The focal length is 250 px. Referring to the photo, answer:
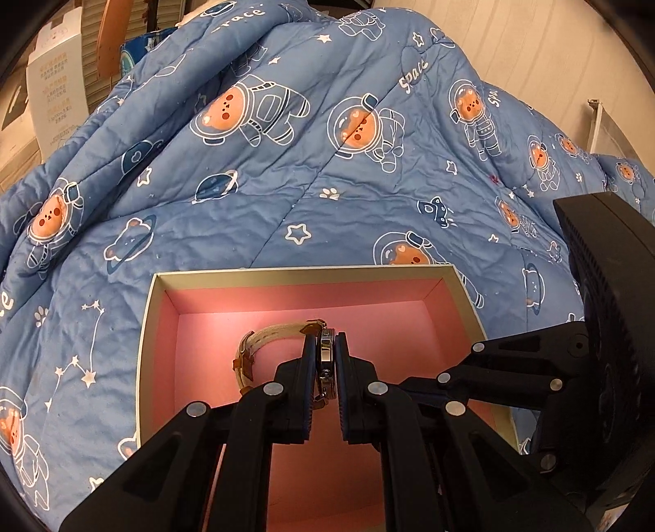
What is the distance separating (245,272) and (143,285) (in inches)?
3.98

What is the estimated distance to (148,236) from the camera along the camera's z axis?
0.18 m

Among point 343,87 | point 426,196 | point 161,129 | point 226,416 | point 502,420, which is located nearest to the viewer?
point 226,416

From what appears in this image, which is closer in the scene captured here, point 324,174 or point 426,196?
point 324,174

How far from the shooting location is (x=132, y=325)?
0.14 meters

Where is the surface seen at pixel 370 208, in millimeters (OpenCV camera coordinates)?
(47, -73, 263)

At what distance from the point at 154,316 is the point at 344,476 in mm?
146

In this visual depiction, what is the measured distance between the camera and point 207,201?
0.730 feet

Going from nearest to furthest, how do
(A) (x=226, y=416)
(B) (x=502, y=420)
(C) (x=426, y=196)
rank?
(A) (x=226, y=416) → (B) (x=502, y=420) → (C) (x=426, y=196)

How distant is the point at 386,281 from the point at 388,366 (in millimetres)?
61

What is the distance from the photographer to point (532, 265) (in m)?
0.25

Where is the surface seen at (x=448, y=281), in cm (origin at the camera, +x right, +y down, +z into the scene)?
(9.1, 0.5, 17.4)

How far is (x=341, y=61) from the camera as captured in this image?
0.624 ft

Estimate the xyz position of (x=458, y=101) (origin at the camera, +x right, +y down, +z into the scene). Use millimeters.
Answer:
(191, -253, 261)

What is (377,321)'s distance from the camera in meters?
0.19

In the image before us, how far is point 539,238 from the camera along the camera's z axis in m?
0.34

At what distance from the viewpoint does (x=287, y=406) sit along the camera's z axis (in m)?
0.07

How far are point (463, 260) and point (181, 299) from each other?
0.27 meters

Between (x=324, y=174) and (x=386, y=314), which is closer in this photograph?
(x=386, y=314)

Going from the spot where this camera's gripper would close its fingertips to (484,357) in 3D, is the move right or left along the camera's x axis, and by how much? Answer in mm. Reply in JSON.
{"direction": "right", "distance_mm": 87}

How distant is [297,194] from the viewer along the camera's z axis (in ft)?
0.82

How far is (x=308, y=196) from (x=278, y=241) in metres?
0.07

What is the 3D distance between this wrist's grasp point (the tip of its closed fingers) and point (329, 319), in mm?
50

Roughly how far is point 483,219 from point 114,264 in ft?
1.45

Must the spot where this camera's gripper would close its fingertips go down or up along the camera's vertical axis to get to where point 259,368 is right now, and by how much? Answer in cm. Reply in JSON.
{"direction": "down", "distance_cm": 2.5}

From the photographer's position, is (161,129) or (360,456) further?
(161,129)

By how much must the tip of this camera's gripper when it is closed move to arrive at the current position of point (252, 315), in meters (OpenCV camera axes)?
(-0.052, -0.007, 0.039)
